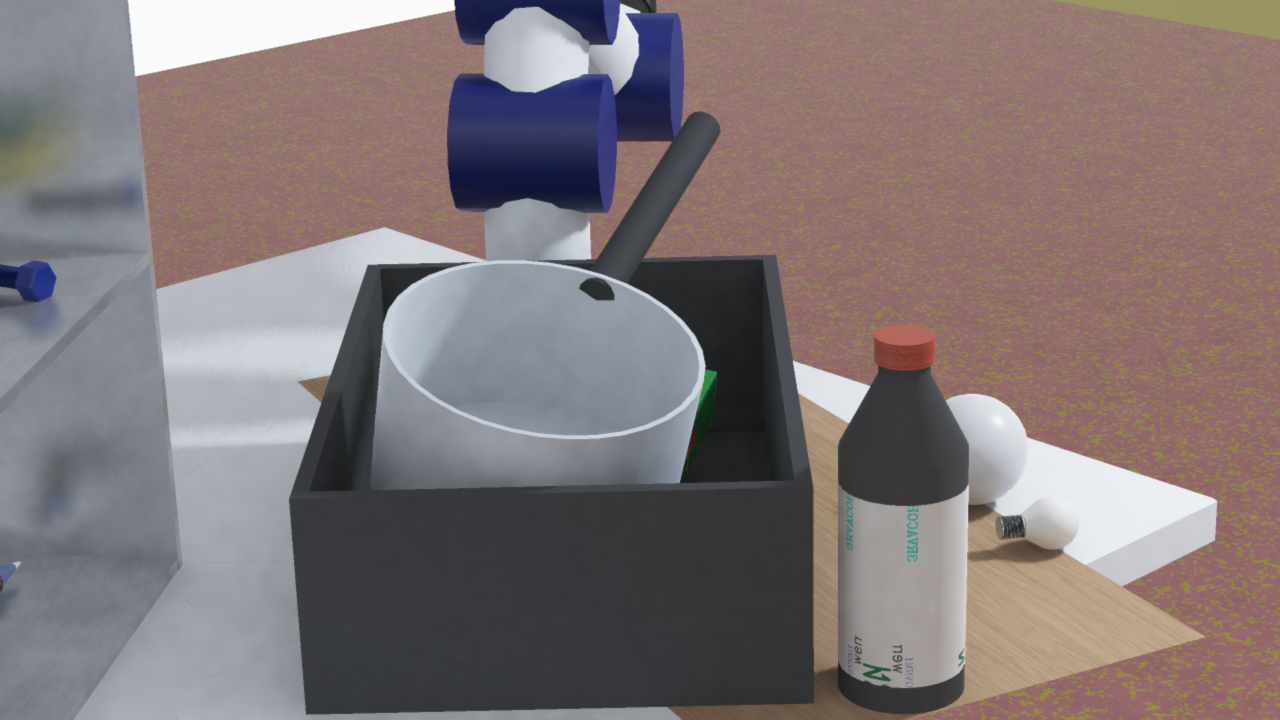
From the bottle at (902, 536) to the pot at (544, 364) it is 0.3 m.
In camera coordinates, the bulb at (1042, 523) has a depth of 1.4 m.
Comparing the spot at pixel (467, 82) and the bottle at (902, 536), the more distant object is the spot at pixel (467, 82).
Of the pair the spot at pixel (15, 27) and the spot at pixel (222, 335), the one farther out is the spot at pixel (222, 335).
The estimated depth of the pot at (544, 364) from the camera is 1.4 m.
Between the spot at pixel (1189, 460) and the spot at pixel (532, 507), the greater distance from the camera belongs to the spot at pixel (1189, 460).
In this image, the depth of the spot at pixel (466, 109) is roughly 1.6 m.
